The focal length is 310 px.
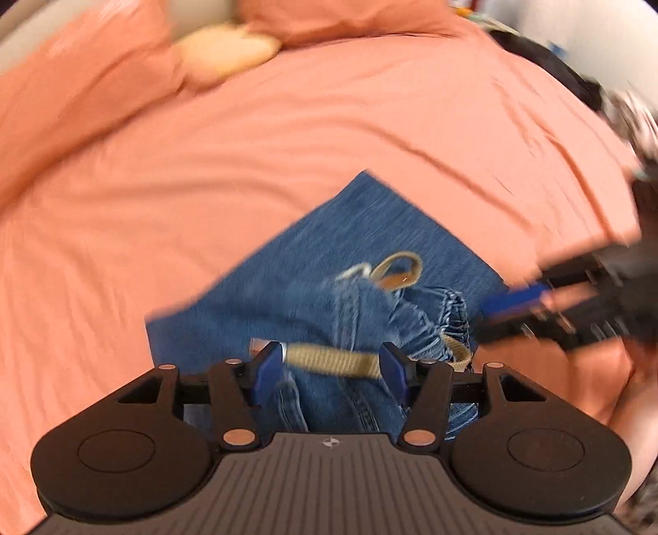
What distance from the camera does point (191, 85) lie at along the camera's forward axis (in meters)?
0.511

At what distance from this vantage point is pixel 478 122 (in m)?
0.438

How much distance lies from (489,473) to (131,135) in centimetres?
68.3

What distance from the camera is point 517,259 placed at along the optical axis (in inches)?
12.38

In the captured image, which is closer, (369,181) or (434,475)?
(434,475)

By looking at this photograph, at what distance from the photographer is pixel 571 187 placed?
1.273ft

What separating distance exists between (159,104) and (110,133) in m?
0.127

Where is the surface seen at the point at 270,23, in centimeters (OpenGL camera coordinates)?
(-14.8, 62.1, -55.0)

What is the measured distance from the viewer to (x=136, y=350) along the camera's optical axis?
283 millimetres

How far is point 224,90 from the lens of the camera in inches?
20.00

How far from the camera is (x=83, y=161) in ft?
1.471

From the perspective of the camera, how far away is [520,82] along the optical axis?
538 mm

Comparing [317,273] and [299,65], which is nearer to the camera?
[317,273]

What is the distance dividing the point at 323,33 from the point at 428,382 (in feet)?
2.728

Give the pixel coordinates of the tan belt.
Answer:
(329, 362)

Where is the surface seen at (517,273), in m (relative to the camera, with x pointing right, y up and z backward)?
(0.215, 0.003, -0.306)

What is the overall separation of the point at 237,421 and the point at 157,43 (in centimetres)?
74.2

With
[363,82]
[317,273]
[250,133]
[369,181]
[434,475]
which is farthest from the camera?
[363,82]
